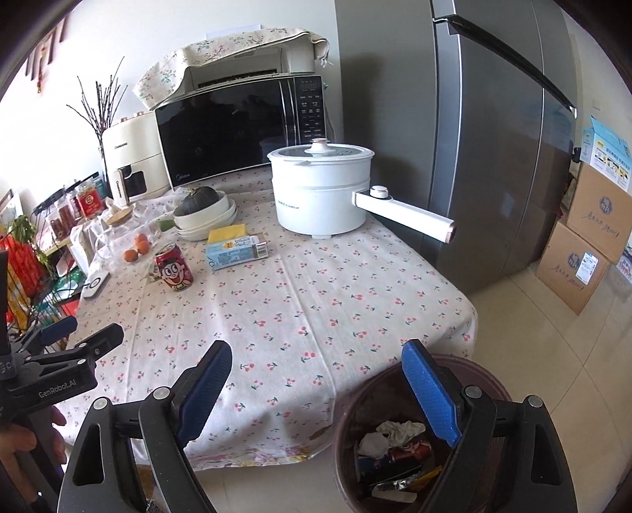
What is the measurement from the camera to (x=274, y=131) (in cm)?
55.6

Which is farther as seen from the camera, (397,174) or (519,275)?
(519,275)

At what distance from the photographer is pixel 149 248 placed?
538mm

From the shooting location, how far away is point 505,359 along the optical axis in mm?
541

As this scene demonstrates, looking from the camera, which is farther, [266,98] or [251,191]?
[251,191]

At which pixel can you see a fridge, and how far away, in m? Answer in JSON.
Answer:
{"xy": [493, 138], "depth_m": 0.371}

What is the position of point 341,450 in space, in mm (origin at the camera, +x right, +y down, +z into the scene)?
(28, 196, 225)

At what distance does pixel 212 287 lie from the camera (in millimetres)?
409

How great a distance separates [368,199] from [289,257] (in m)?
0.189

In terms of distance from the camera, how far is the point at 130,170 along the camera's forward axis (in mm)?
521

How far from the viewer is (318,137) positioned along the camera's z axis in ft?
1.920

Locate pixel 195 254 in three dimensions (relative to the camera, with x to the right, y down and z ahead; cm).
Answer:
(-27.9, -5.4, 50.7)

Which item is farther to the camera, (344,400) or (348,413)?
(344,400)

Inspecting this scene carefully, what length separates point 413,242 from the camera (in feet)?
2.074

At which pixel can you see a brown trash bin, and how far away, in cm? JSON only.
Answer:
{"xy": [399, 438], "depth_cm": 41.6}

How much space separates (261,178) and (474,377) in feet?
2.285

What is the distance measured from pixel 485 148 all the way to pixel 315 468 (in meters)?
0.795

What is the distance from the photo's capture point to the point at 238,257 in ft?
1.458

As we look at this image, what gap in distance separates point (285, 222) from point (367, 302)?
27.3cm
